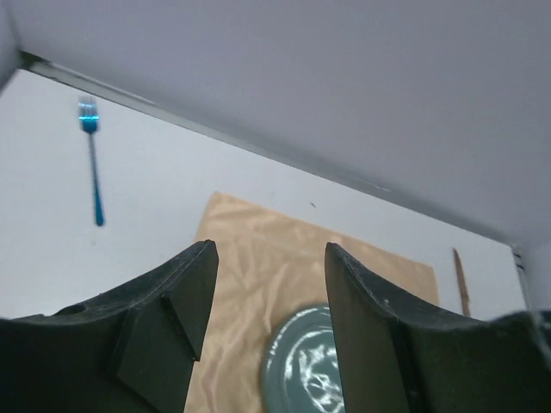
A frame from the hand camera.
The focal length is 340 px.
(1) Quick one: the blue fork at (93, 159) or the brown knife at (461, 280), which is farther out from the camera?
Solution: Farther: the brown knife
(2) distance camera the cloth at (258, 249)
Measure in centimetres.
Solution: Depth: 55.8 centimetres.
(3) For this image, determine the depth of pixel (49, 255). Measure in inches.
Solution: The depth is 17.1 inches.
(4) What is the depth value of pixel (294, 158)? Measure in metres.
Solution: Roughly 0.680 metres.
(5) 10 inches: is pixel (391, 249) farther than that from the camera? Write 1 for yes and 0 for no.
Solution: 1
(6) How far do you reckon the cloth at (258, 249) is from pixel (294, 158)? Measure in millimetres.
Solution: That's roughly 218 millimetres.
